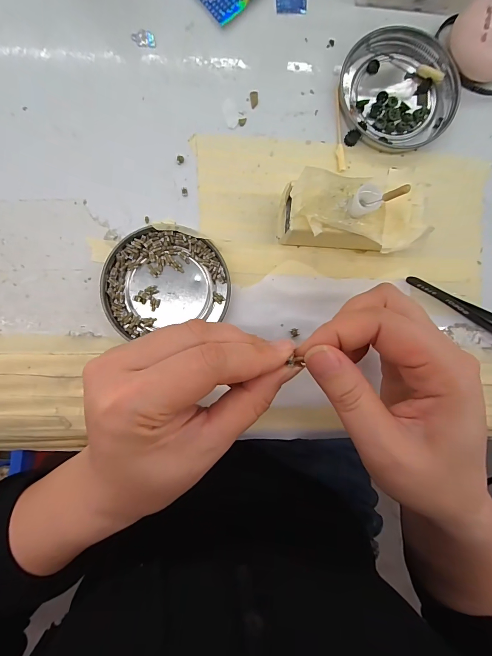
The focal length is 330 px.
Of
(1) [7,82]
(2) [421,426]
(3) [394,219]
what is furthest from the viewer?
(1) [7,82]

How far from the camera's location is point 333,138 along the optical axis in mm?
225

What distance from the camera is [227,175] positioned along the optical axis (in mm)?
222

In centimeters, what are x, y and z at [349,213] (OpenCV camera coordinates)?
(6.0, -6.6, 19.2)

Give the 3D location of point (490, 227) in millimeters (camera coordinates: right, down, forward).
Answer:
(170, -70, 231)

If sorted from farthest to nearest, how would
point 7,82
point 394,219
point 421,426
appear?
point 7,82 → point 394,219 → point 421,426

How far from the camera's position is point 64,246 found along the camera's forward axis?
0.218 m

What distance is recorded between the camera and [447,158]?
0.753ft

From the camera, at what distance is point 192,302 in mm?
220

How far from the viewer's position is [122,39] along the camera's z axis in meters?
0.221

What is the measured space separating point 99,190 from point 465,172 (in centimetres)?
24.9

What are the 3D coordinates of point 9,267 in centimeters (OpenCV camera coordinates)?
(-15.4, -3.9, 21.6)

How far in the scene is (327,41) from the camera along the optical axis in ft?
0.741

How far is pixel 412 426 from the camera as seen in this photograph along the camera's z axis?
151 mm

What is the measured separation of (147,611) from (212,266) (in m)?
0.201

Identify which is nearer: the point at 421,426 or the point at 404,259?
the point at 421,426

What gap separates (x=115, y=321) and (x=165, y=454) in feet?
0.339

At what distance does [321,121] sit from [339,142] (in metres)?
0.020

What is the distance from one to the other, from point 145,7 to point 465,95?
22.7 cm

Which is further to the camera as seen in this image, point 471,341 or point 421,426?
point 471,341

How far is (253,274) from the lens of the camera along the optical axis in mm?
221

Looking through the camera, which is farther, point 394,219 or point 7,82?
point 7,82

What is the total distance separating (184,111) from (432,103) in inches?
6.69
